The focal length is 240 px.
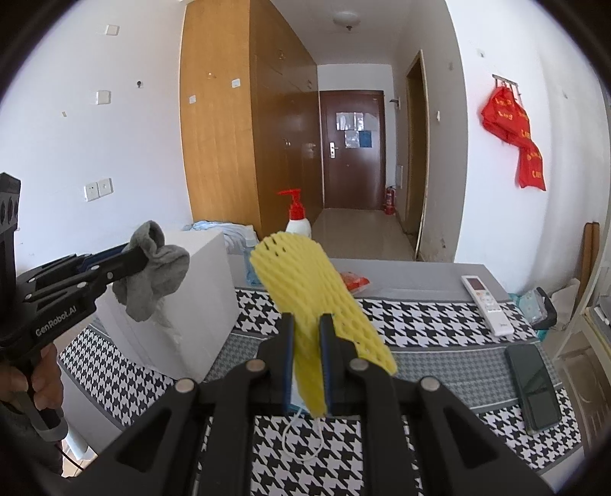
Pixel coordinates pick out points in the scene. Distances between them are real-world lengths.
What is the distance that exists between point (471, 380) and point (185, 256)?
1.226ft

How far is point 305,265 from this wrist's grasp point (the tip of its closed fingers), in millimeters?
33

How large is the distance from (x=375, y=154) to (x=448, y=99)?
7.862ft

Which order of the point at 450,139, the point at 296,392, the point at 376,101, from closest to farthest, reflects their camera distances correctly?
the point at 296,392 < the point at 450,139 < the point at 376,101

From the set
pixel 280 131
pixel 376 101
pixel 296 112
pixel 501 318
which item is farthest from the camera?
pixel 376 101

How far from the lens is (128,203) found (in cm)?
103.3

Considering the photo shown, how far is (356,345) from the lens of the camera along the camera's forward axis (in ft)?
0.376

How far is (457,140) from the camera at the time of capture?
1.049 meters

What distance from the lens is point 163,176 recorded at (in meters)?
1.277

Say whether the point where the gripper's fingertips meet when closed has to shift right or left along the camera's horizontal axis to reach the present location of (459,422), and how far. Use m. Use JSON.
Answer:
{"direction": "right", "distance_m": 0.045}

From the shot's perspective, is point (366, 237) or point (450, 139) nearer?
point (450, 139)

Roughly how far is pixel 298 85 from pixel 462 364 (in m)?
2.751

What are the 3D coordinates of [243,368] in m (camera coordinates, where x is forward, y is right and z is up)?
(0.075, -0.022, -0.039)

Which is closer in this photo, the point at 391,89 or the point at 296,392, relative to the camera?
the point at 296,392

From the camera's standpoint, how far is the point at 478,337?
0.972ft

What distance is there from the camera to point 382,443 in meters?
0.043

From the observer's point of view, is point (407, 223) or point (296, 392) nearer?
point (296, 392)

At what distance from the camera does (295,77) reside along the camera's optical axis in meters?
1.920

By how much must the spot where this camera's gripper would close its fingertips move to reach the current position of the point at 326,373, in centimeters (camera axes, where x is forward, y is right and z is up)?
(-5.2, 0.6, -0.4)

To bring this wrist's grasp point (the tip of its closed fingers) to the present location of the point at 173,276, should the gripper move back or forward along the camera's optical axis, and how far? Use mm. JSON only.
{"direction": "forward", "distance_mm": 47}

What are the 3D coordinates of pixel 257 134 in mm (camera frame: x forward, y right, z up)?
(1336, -315, 809)

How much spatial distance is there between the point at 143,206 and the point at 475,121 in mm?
1978

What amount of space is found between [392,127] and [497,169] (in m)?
2.682

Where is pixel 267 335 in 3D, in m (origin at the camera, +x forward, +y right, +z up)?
(0.356, -0.060, -0.120)

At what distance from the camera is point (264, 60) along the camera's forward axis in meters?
1.226

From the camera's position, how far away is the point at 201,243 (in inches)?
11.52

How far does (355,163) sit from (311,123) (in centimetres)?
109.0
